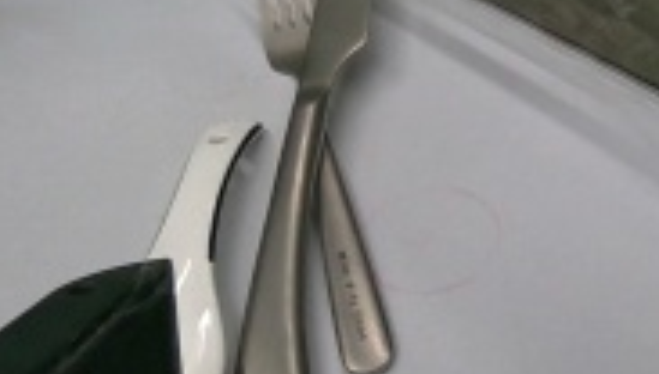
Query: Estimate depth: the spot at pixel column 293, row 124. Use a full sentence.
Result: The spot at pixel column 293, row 124 lies at roughly 24 centimeters from the camera.
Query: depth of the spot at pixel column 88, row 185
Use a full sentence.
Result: The spot at pixel column 88, row 185 appears at a camera distance of 26 centimeters.
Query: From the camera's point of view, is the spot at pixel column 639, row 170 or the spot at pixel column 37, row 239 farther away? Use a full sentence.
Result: Seen from the camera, of the spot at pixel column 37, row 239 and the spot at pixel column 639, row 170 the further one is the spot at pixel column 37, row 239.
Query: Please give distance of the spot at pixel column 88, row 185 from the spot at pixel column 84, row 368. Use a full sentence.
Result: The estimated distance from the spot at pixel column 84, row 368 to the spot at pixel column 88, row 185 is 20 centimeters.
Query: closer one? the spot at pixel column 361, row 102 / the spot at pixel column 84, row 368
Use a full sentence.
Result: Of the two, the spot at pixel column 361, row 102 and the spot at pixel column 84, row 368, the one nearest the camera is the spot at pixel column 84, row 368.
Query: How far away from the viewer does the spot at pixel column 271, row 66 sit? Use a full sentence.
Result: From where the picture was taken, the spot at pixel column 271, row 66 is about 29 centimeters away.
